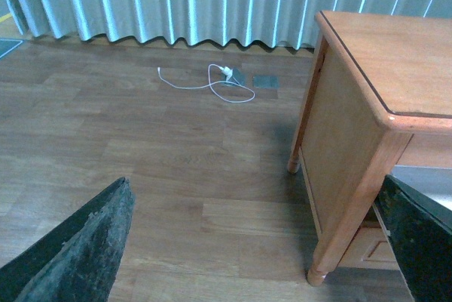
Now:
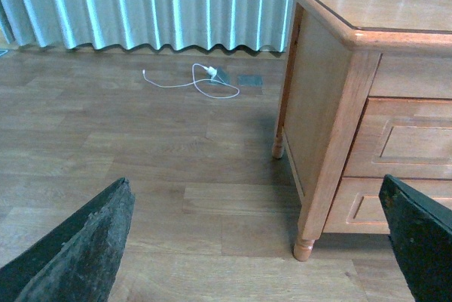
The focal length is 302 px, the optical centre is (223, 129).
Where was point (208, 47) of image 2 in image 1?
[223, 43]
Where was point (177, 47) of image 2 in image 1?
[191, 42]
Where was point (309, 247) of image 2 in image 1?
[323, 276]
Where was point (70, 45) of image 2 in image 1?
[85, 37]
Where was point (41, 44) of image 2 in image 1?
[56, 36]
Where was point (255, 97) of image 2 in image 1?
[271, 102]
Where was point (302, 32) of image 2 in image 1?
[328, 66]
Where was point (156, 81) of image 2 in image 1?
[171, 80]
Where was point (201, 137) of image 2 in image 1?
[217, 146]
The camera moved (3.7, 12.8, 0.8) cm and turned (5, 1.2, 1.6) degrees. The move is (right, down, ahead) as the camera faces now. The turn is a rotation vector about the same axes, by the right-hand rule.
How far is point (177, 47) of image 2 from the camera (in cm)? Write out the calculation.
Same point in image 1: (191, 42)
Lens distortion: small
Without the rotation = (191, 42) rotated by (-5, -1.2, -1.6) degrees = (183, 71)
Shift in y = 71 - 47 = 24 px
Pixels from centre = 71 - 129 = -58 px
Depth = (focal length * move down - pixels from centre * move ahead) / shift = (302 * 12.8 - (-58) * 0.8) / 24 = (3865.6 - (-46.4)) / 24 = 3912 / 24 = 163.0 cm
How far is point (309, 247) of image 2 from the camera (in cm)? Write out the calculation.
Same point in image 1: (323, 276)
Lens distortion: small
Without the rotation = (323, 276) rotated by (-5, -1.2, -1.6) degrees = (325, 306)
Shift in y = 306 - 247 = 59 px
Pixels from centre = 306 - 129 = 177 px
Depth = (focal length * move down - pixels from centre * move ahead) / shift = (302 * 12.8 - 177 * 0.8) / 59 = (3865.6 - 141.6) / 59 = 3724 / 59 = 63.1 cm
